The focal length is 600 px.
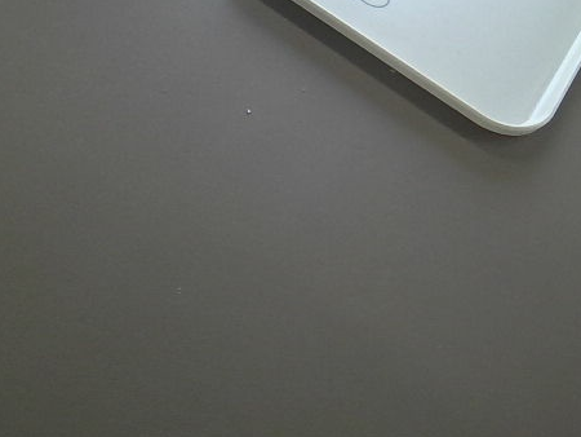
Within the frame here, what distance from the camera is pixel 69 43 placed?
1.040 feet

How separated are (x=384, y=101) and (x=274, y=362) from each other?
0.533 feet

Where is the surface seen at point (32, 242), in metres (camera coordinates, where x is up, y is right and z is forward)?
(-0.010, -0.113, 0.267)

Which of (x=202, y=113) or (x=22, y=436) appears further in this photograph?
(x=202, y=113)

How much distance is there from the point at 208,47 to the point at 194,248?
0.401 ft

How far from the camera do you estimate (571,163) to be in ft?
1.142

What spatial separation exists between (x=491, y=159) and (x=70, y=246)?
227mm

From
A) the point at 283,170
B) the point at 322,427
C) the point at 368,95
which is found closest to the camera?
the point at 322,427

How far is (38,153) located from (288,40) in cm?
15.2

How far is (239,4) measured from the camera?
353mm

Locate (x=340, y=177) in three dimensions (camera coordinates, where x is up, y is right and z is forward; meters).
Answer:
(0.021, 0.026, 0.312)

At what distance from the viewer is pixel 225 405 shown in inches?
9.94

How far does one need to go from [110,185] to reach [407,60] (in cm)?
18.8

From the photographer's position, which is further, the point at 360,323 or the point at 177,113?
the point at 177,113

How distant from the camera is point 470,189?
1.068 feet

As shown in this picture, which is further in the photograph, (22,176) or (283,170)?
(283,170)

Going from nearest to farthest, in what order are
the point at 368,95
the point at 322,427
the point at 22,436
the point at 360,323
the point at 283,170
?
the point at 22,436, the point at 322,427, the point at 360,323, the point at 283,170, the point at 368,95

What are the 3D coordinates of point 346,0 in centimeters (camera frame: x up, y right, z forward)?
(13.6, 3.5, 36.9)

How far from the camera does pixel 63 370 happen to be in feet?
0.808

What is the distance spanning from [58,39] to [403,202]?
20.1cm

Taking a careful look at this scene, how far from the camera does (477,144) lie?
0.341 metres

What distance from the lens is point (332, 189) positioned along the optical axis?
308 millimetres

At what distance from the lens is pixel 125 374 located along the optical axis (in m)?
0.250
